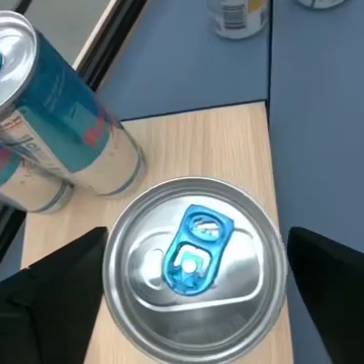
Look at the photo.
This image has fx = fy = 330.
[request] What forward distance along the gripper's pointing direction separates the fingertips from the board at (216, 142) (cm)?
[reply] 14.2 cm
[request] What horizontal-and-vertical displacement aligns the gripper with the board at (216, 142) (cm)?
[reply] 2.4 cm right and 0.3 cm up
